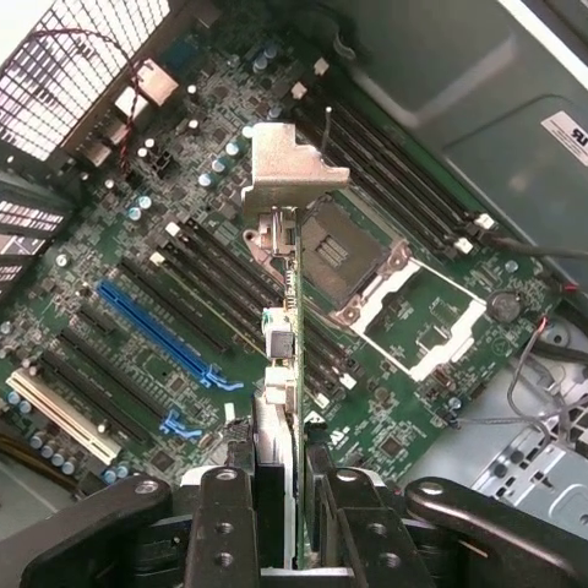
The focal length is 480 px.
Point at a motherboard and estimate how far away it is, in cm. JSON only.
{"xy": [135, 321], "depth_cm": 31.4}
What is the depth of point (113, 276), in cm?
31.7
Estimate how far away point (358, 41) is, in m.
0.278
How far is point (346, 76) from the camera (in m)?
0.312
